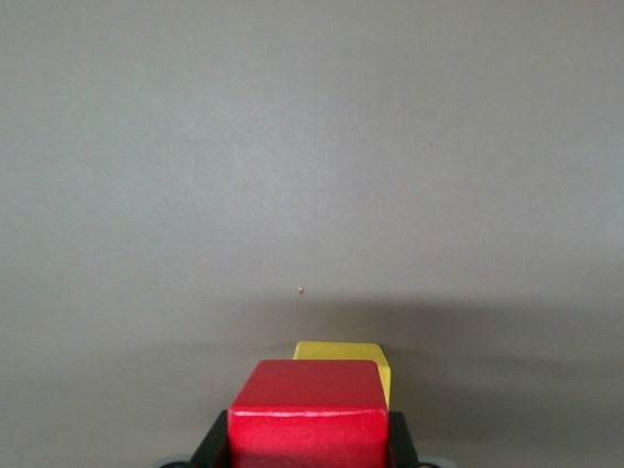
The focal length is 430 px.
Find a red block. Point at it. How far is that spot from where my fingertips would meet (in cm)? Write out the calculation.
Where the fingertips would meet: at (311, 434), depth ≈ 16.4 cm
Red block: at (308, 421), depth ≈ 13.9 cm
Forward = object depth - fingertip depth = 13.9 - 16.4 = -2.5 cm
Right of the fingertips ≈ 0.1 cm
Down from the fingertips ≈ -1.4 cm
Total distance = sqrt(forward^2 + right^2 + down^2) = sqrt((-2.5)^2 + 0.1^2 + (-1.4)^2) = 2.9 cm
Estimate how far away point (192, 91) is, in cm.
24.4
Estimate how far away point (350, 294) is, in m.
0.256
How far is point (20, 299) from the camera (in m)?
0.250
